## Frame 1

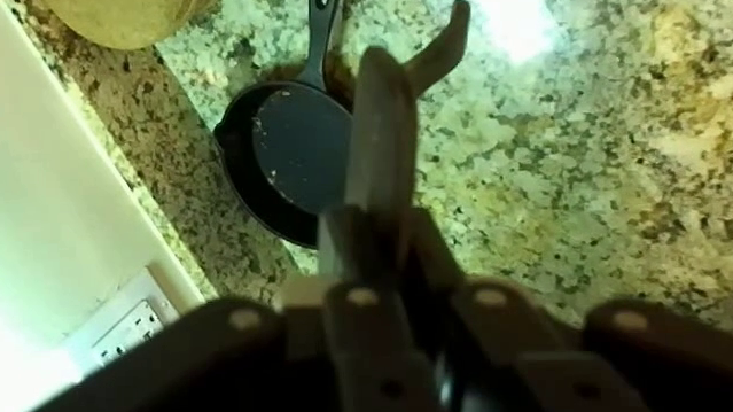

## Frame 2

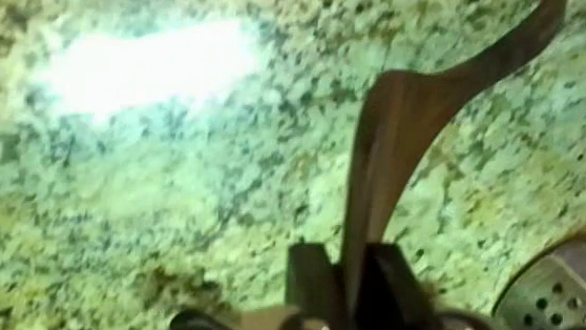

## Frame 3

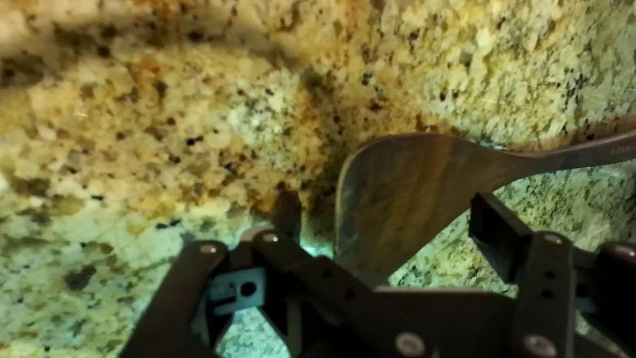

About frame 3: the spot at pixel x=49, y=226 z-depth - 11.9 cm
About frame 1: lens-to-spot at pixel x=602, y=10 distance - 56.1 cm
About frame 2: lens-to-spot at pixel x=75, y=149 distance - 34.3 cm
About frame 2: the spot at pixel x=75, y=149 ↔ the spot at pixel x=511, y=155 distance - 25.9 cm
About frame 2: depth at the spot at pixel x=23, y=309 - 38.2 cm
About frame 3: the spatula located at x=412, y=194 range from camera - 17.3 cm
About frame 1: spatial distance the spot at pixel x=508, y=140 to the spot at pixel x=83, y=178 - 36.7 cm
